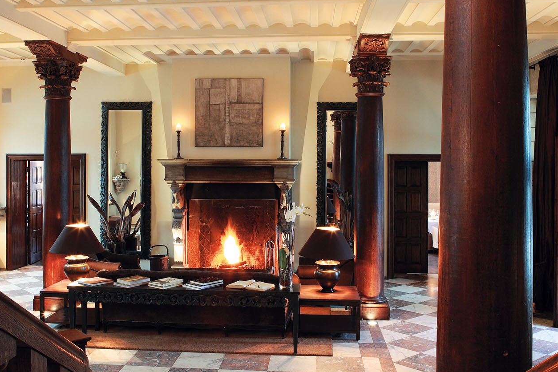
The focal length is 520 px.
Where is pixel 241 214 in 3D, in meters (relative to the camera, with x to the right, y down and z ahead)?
(-0.61, 0.45, 8.42)

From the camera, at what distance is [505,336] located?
6.02 ft

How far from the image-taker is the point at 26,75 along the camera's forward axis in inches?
356

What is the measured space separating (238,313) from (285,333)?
23.5 inches

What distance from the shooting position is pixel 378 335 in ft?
19.3

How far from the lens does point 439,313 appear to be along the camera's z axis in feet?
6.57

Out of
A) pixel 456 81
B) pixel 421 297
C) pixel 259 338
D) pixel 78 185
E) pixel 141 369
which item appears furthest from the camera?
pixel 78 185

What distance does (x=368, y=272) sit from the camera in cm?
647

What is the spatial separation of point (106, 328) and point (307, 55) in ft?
17.2

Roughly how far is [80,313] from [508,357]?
5.13 meters

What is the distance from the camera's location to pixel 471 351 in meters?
1.87

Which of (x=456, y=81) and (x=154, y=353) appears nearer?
(x=456, y=81)

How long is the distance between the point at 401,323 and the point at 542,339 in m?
1.49

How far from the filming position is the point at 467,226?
6.07 feet

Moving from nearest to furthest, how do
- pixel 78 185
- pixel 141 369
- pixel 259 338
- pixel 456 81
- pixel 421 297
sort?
pixel 456 81 < pixel 141 369 < pixel 259 338 < pixel 421 297 < pixel 78 185

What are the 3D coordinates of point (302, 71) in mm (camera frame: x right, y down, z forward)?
(402, -1964, 8804)

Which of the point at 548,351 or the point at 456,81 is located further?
the point at 548,351

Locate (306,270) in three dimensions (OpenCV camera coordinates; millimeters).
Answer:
(347, 1087, 6795)

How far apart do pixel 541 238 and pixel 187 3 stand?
5.47 m

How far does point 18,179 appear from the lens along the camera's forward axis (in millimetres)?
9245

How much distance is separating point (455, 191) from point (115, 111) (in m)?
8.19

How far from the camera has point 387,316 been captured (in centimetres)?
648

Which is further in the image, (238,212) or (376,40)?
(238,212)
